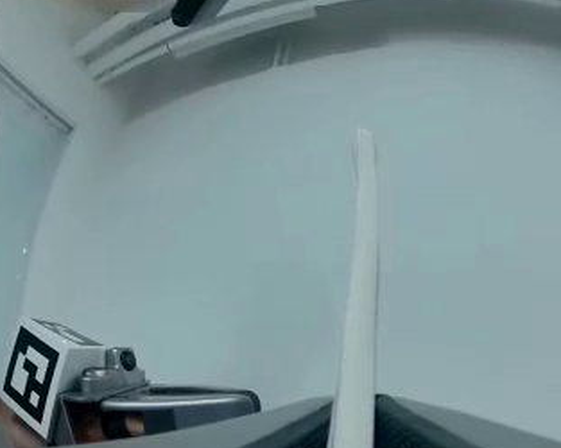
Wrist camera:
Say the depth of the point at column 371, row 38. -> Estimated at 125.3 cm.
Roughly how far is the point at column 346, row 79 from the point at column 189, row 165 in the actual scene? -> It's about 80.0 cm.
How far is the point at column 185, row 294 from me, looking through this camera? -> Approximately 96.7 cm.
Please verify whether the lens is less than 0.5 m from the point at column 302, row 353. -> no
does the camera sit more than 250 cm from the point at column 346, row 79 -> no
